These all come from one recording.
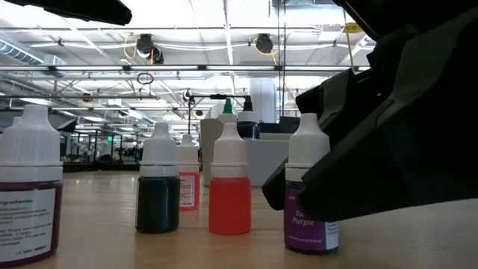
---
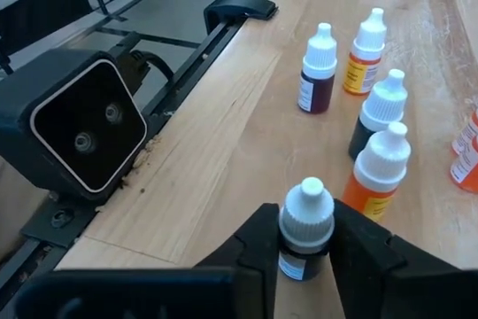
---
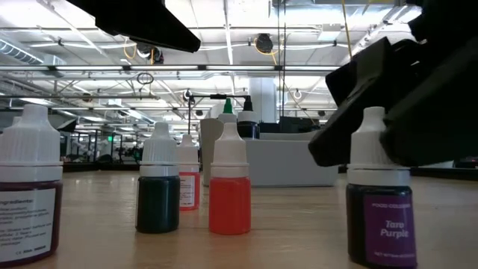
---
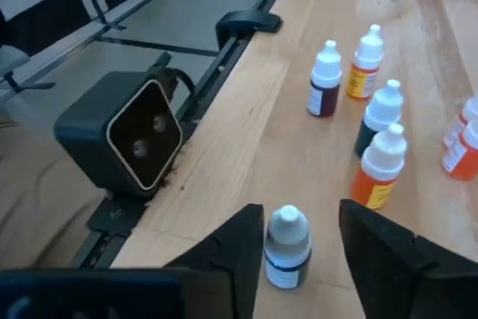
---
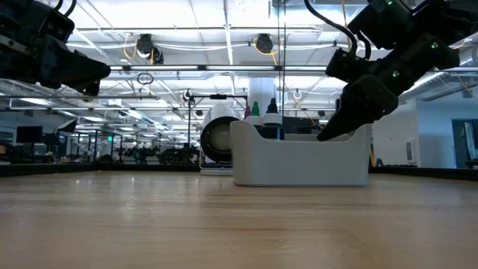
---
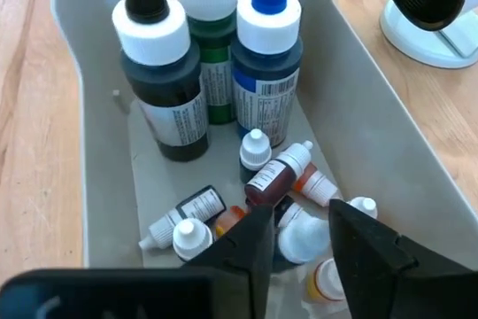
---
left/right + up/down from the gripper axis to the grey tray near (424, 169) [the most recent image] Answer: The move is 2.0 inches right and 0.5 inches up.
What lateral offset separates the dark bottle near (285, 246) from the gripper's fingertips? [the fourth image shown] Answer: Probably 0.3 inches left.
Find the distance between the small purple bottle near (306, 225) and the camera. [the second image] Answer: Around 3.1 inches.
